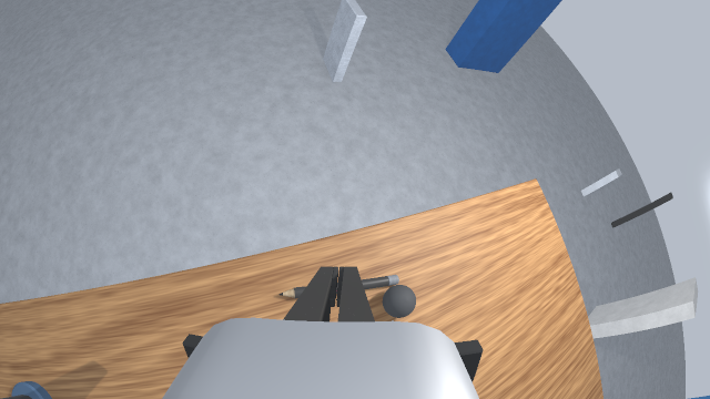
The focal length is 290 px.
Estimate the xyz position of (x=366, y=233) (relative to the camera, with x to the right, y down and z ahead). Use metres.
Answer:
(0.015, 0.043, 0.366)

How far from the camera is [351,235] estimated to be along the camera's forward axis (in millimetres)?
358

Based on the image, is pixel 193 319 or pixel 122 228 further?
pixel 122 228

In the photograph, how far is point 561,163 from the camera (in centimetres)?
173.4

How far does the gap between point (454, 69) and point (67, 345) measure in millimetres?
2116

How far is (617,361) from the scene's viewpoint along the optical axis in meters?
1.203

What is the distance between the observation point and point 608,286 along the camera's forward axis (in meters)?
1.426

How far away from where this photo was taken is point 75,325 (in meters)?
0.201

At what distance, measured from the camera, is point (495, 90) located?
70.57 inches

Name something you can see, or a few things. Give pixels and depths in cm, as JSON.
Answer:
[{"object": "marker", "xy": [367, 284], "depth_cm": 32.6}, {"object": "ball", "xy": [398, 300], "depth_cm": 30.2}]

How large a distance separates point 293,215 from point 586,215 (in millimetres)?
1983

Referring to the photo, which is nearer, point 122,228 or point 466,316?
point 466,316

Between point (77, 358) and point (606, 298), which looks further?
point (606, 298)

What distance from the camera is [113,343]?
8.45 inches

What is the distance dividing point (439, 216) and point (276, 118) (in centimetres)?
93.5

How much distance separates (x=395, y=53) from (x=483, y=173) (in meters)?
0.881

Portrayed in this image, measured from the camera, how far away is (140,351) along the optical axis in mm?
224

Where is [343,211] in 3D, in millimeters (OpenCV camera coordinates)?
(-43, 43, 1064)
